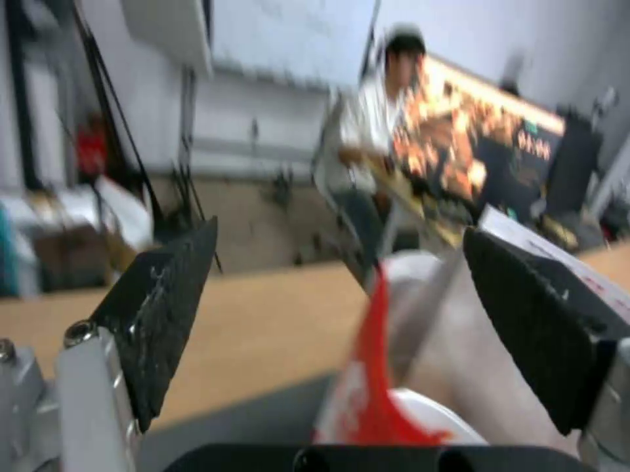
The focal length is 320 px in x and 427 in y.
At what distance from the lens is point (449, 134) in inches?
54.89

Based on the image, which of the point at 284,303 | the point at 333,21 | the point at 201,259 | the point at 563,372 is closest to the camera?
the point at 563,372

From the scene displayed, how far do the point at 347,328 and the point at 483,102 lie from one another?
1.053 m

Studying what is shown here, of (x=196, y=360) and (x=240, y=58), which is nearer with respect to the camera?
(x=196, y=360)

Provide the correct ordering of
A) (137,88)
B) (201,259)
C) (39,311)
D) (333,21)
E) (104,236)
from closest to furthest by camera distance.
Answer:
(201,259) → (39,311) → (104,236) → (137,88) → (333,21)

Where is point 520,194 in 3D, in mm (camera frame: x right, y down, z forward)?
(907, -140, 1395)

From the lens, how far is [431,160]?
1.467 meters

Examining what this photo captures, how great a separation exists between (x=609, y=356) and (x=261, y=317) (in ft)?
2.061

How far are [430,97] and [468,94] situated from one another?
0.153 metres

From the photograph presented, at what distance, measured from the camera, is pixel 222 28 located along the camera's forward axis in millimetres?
2254

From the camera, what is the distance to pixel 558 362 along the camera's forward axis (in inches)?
3.51

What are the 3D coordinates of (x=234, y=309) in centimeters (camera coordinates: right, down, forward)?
(-16.8, 11.4, 66.9)

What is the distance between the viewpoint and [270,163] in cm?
293.8

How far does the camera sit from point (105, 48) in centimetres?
206.6

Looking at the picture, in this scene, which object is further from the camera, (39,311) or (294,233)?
(294,233)

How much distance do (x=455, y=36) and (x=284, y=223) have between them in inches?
87.66

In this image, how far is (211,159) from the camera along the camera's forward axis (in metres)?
2.662

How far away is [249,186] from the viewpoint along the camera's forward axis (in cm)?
323.7

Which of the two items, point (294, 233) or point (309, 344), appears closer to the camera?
point (309, 344)

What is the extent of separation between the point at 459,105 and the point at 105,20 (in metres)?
2.141

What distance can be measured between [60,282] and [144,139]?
5.829 ft

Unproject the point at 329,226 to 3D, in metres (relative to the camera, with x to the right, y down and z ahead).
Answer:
(0.142, -0.075, 3.104)

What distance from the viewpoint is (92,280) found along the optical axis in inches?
33.93
